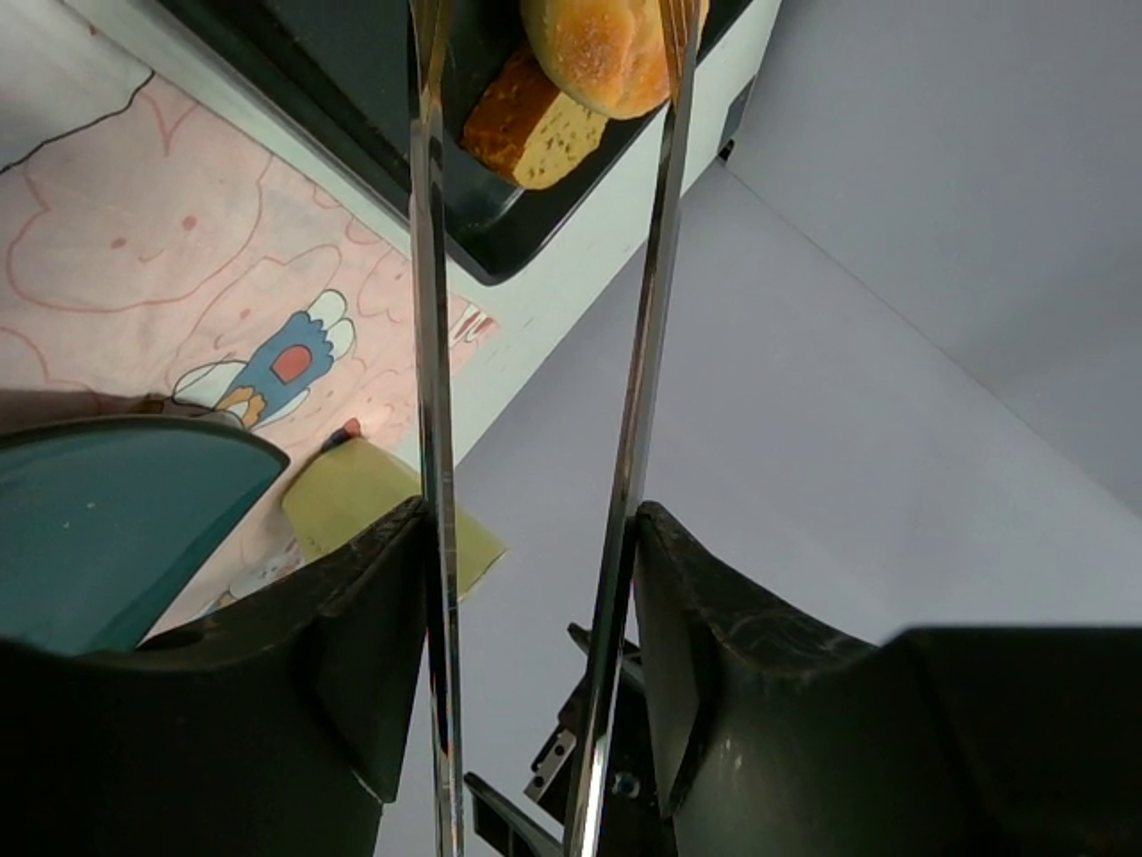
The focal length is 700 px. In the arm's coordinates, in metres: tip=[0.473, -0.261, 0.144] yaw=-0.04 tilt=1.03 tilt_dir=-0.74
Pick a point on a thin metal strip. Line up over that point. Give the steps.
Thin metal strip: at (584, 820)
Spot straight below the gripper: (124, 184)
Gap right in the image ≈ -0.041 m, after correcting for the viewing angle (in raw pixels, the point is right of the landing spot)
Gap up in the image ≈ 0.001 m
Image right, in the arm's axes = (cos(yaw), sin(yaw)) = (cos(-0.04), sin(-0.04)) = (0.999, -0.040)
Image up, in the arm's axes = (-sin(yaw), cos(yaw)) = (0.040, 0.999)
Move = gap right × image right + gap up × image up = -0.041 × (0.999, -0.040) + 0.001 × (0.040, 0.999) = (-0.041, 0.003) m
New position = tip + move = (0.473, -0.261) + (-0.041, 0.003) = (0.432, -0.258) m
Length of the move = √((-0.041)² + 0.003²) = 0.041 m
Lined up to begin with (within 0.02 m)? 0.041 ≥ 0.02, so no
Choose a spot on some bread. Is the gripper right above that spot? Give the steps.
Bread: at (525, 129)
Spot straight below the gripper: (124, 184)
Gap right in the image ≈ 0.106 m
Gap up in the image ≈ -0.095 m, after correcting for the viewing angle (in raw pixels, the point is above the landing spot)
Image right, in the arm's axes = (cos(yaw), sin(yaw)) = (cos(-0.04), sin(-0.04)) = (0.999, -0.040)
Image up, in the arm's axes = (-sin(yaw), cos(yaw)) = (0.040, 0.999)
Move = gap right × image right + gap up × image up = 0.106 × (0.999, -0.040) + (-0.095) × (0.040, 0.999) = (0.102, -0.099) m
New position = tip + move = (0.473, -0.261) + (0.102, -0.099) = (0.575, -0.360) m
Length of the move = √(0.102² + (-0.099)²) = 0.142 m
Lined up (within 0.02 m)? 0.142 ≥ 0.02, so no
